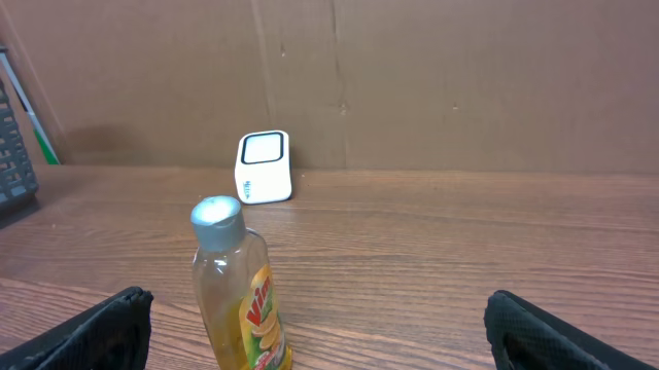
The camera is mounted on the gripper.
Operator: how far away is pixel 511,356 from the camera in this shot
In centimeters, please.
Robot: 8.3 centimeters.
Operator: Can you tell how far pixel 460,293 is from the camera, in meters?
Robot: 0.337 meters.
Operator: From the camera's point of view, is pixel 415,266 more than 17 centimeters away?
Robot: Yep.
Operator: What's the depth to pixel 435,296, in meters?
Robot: 0.336 meters.
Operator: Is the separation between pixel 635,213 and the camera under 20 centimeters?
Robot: Nope.
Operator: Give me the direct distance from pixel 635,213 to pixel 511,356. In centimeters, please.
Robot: 49.3 centimeters.
